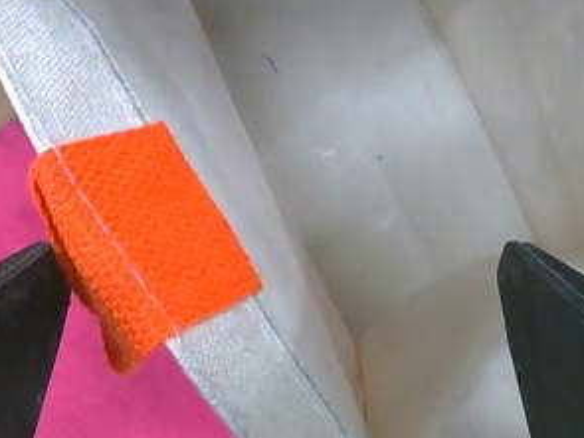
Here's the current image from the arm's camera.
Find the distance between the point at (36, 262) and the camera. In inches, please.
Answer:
5.3
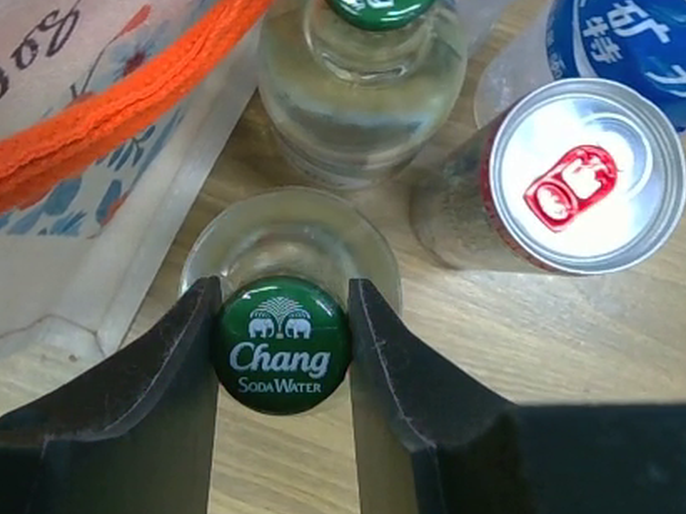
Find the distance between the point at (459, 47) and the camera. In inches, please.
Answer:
7.3
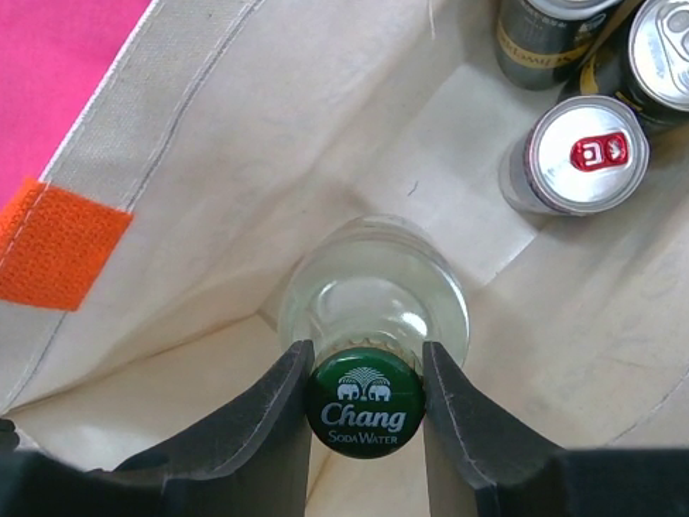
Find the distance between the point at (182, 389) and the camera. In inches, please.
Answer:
10.8
